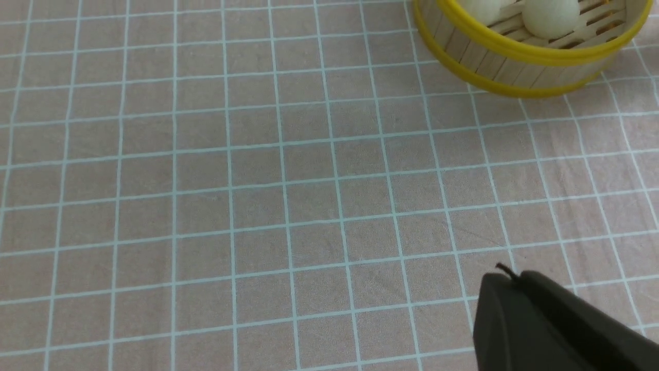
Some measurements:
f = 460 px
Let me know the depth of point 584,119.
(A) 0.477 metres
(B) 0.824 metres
(A) 0.477 metres
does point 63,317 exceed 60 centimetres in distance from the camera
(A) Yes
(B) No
(B) No
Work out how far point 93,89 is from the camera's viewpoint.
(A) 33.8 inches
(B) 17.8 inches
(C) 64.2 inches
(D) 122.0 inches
(B) 17.8 inches
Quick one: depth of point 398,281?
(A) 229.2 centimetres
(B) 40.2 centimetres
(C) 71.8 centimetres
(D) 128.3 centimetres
(B) 40.2 centimetres
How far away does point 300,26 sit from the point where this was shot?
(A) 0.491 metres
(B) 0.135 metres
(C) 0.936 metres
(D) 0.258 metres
(A) 0.491 metres
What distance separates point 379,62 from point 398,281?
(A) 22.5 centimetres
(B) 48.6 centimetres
(A) 22.5 centimetres
